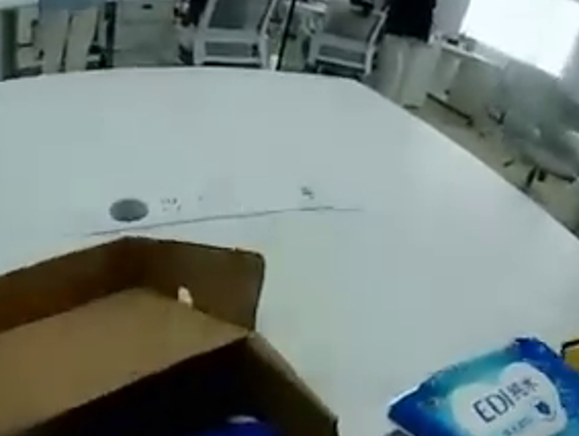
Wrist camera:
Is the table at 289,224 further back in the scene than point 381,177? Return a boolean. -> false
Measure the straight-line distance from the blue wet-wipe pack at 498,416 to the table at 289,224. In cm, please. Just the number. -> 28.5
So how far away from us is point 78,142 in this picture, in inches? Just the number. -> 21.0
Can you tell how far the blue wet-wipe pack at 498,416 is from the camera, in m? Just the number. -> 0.242
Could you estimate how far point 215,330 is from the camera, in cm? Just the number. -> 21.0
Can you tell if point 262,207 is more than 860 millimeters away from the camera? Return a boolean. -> false
